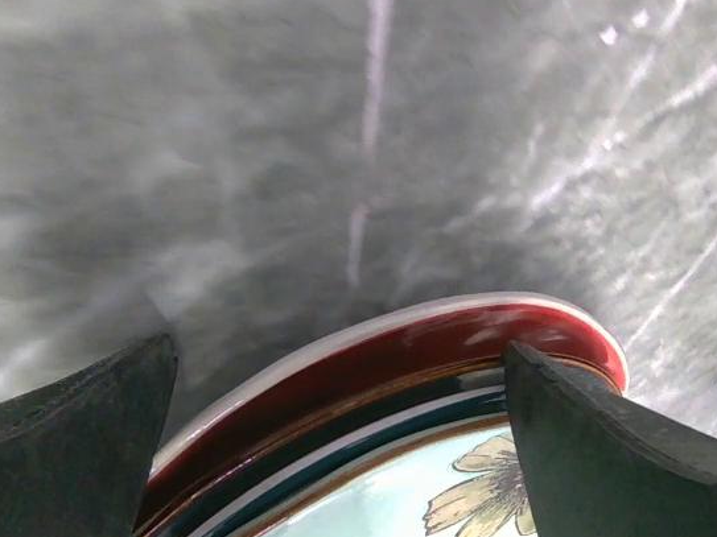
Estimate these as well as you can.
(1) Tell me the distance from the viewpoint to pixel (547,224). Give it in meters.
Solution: Roughly 0.189 m
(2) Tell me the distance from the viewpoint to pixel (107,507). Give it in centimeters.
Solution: Roughly 11.0 cm
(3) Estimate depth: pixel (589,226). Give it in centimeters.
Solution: Roughly 19.9 cm
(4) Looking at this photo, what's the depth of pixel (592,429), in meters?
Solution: Roughly 0.092 m
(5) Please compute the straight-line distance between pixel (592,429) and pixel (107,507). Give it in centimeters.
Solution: Roughly 9.1 cm
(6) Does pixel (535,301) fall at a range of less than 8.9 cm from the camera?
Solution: No
